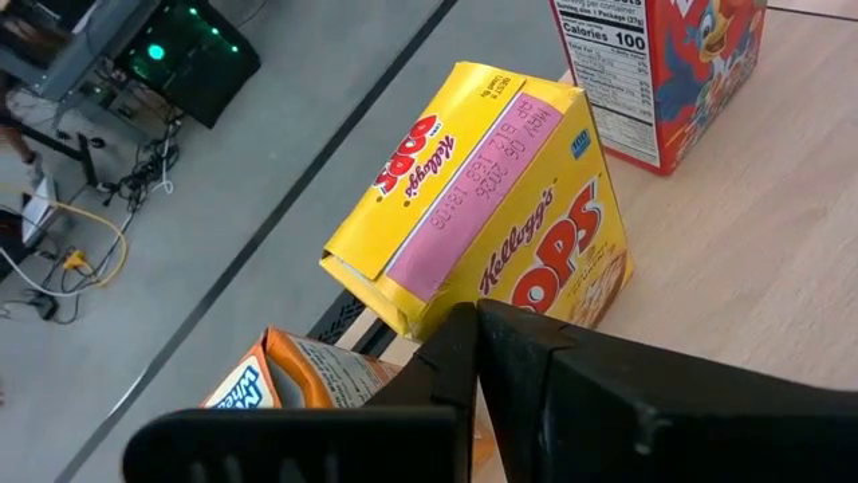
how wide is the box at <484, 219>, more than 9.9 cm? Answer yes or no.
no

